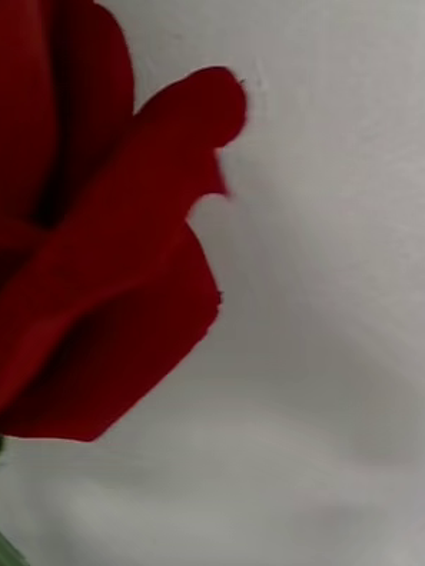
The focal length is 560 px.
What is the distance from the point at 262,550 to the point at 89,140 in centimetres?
9.8

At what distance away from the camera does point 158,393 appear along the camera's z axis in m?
0.115

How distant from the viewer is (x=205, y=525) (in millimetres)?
125

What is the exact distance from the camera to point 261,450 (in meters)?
0.118

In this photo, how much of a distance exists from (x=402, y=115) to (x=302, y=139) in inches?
0.69

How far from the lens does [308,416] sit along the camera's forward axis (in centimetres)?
11.6

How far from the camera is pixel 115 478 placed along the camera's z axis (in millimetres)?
121

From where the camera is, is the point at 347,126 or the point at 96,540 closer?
the point at 347,126

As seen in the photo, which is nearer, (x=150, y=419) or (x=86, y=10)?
(x=86, y=10)

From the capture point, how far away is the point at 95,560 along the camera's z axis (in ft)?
0.421

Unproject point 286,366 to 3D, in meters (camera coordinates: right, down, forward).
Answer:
(0.015, 0.017, 0.112)

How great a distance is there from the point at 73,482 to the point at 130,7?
3.73 inches

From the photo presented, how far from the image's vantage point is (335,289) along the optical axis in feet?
0.351

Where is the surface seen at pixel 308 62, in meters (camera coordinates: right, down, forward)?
(0.016, -0.037, 0.095)

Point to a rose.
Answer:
[23, 205]

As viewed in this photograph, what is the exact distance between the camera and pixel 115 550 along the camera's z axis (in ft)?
0.418
